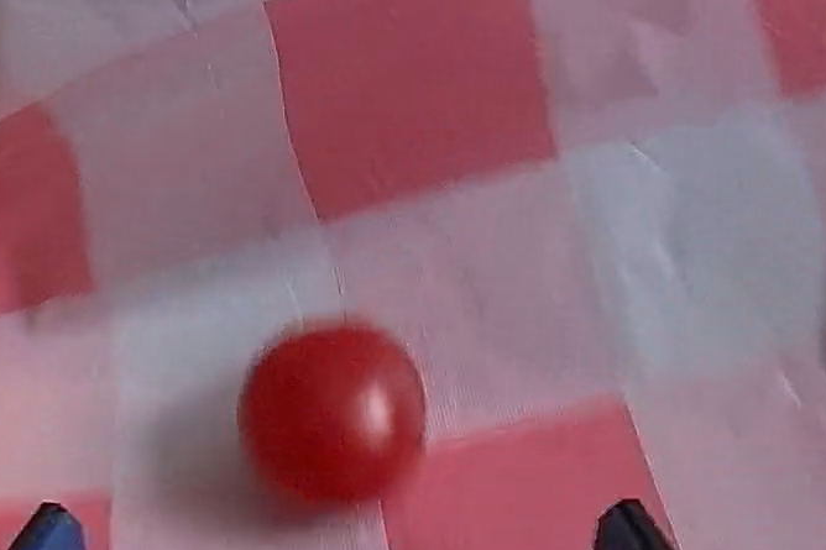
**Compared to the red-and-white checked plastic cloth at (801, 95), does the cherry tomato at (334, 402) lie to the left or the right in this wrist-camera image?
Options: left | right**
left

**Which way does the red-and-white checked plastic cloth at (801, 95) have to go in the picture to reach the cherry tomato at (334, 402)? Up or down?
Options: up | down**
down

**Is the cherry tomato at (334, 402) narrow enough to go between the gripper's fingers at their full opening of 0.01 meters?
Options: No | Yes**
No

